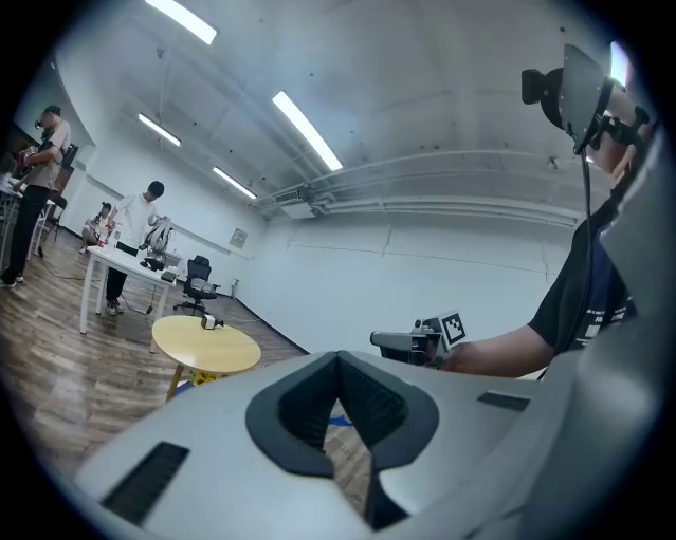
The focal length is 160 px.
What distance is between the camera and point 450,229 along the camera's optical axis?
2312mm

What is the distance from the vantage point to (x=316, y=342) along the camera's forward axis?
2887 millimetres

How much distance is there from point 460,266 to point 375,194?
235.1 centimetres

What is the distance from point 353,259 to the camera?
3112 millimetres

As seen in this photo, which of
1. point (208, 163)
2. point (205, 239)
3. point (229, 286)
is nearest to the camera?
point (208, 163)

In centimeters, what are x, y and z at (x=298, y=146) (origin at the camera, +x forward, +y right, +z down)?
(257.4, -76.2, -238.9)

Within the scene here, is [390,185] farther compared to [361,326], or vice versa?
[390,185]

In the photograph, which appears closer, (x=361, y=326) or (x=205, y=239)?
(x=361, y=326)

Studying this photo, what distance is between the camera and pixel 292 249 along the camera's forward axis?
4239mm

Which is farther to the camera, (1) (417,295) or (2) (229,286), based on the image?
(2) (229,286)

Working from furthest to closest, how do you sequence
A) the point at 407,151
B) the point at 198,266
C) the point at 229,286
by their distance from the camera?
the point at 229,286 → the point at 198,266 → the point at 407,151

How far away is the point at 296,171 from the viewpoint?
340.5 centimetres

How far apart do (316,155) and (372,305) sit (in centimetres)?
307.0

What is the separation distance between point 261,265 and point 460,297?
509.9 cm

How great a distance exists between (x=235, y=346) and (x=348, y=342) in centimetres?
210.2

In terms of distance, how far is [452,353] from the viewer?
240 millimetres

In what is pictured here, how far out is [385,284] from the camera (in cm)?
260.9

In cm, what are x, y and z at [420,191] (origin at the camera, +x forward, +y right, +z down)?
(287.2, 169.9, -161.2)

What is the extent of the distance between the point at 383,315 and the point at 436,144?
9.883 ft

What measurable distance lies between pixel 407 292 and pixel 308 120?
8.922ft

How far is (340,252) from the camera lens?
131.92 inches

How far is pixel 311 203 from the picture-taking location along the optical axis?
344.1 cm

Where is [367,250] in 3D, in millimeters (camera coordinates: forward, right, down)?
(3014, 568, -366)
